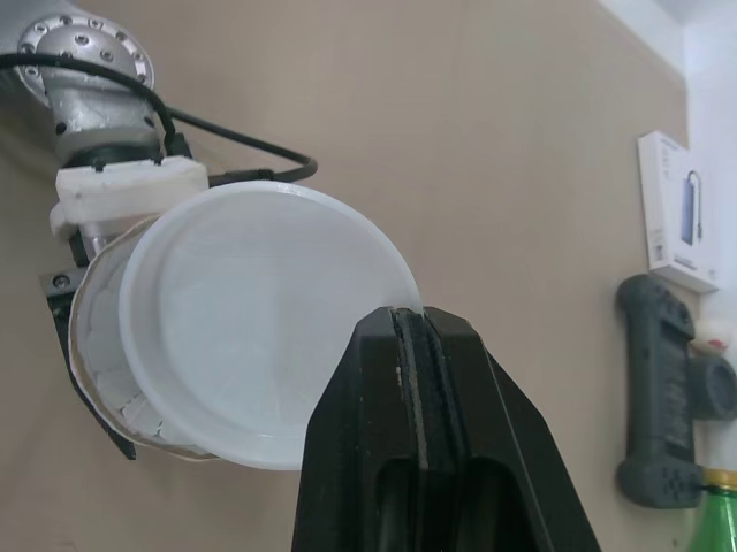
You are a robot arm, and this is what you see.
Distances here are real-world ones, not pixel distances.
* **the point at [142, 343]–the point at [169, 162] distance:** 10 centimeters
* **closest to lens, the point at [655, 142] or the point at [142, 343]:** the point at [142, 343]
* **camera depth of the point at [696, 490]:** 41 centimeters
